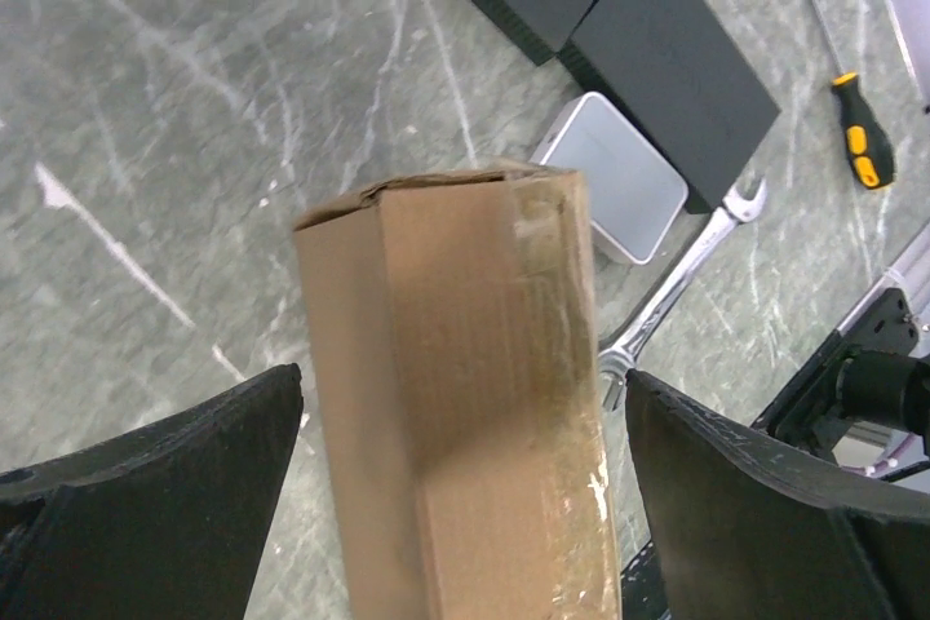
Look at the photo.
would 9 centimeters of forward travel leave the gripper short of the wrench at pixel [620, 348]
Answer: Yep
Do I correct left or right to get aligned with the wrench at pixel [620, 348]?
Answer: right
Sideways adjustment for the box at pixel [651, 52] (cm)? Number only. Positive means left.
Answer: -11.1
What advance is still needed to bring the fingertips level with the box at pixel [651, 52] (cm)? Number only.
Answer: 27.7
